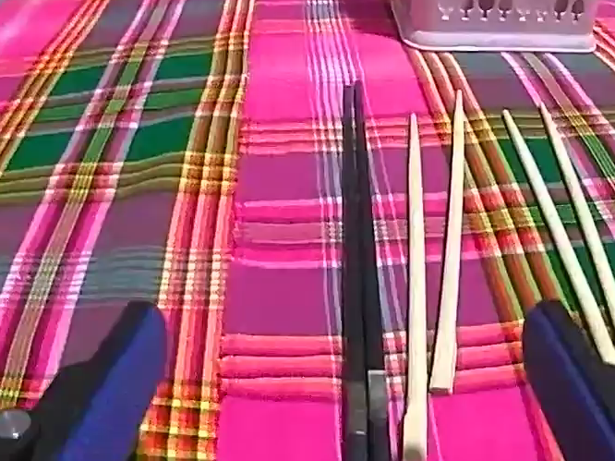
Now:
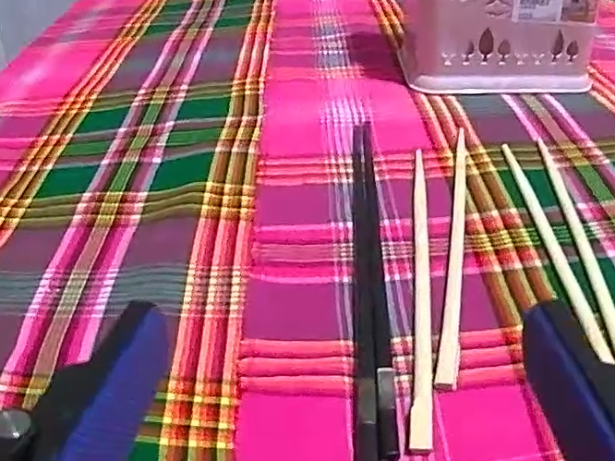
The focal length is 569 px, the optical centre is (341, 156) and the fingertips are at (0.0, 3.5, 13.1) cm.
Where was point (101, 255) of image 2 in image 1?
[73, 235]
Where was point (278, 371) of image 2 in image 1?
[261, 371]
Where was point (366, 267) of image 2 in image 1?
[356, 251]
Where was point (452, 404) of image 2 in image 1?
[448, 410]
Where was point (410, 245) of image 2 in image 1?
[404, 224]
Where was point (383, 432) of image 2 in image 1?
[374, 445]
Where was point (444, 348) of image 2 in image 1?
[440, 347]
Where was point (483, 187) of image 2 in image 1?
[482, 159]
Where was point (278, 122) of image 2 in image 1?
[263, 82]
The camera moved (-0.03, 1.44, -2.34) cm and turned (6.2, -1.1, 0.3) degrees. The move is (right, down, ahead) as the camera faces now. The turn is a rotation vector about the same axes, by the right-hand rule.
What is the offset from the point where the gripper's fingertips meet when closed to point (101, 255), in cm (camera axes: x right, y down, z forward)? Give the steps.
Same point in image 1: (73, 235)
Lens distortion: large, but it has little effect on this depth
With the camera's turn undone = (73, 235) rotated by (-6.2, 1.1, -0.3) degrees = (81, 299)
Parallax in y = 299 − 255 = 44 px
Pixels from centre = 299 − 156 = 143 px
Depth = (focal length × move down − pixels from centre × move ahead) ÷ parallax = (569 × 1.44 − 143 × (-2.34)) ÷ 44 = (819.36 − (-334.62)) ÷ 44 = 1153.98 ÷ 44 = 26.2 cm
Right of the camera ≈ -11.9 cm
Down from the camera ≈ 4.9 cm
Offset = (right, down, depth) − fingertips = (-11.9, 4.9, 26.2) − (0.0, 3.5, 13.1) = (-11.9, 1.4, 13.1) cm
Between the fingers? no
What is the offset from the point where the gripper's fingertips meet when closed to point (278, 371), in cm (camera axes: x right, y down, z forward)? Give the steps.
Same point in image 1: (261, 371)
Lens distortion: large, but it has little effect on this depth
With the camera's turn undone = (261, 371) rotated by (-6.2, 1.1, -0.3) degrees = (270, 444)
Parallax in y = 444 − 371 = 73 px
Pixels from centre = 444 − 156 = 288 px
Depth = (focal length × move down − pixels from centre × move ahead) ÷ parallax = (569 × 1.44 − 288 × (-2.34)) ÷ 73 = (819.36 − (-673.92)) ÷ 73 = 1493.28 ÷ 73 = 20.5 cm
Right of the camera ≈ -2.4 cm
Down from the camera ≈ 8.1 cm
Offset = (right, down, depth) − fingertips = (-2.4, 8.1, 20.5) − (0.0, 3.5, 13.1) = (-2.4, 4.6, 7.4) cm
Between the fingers? no
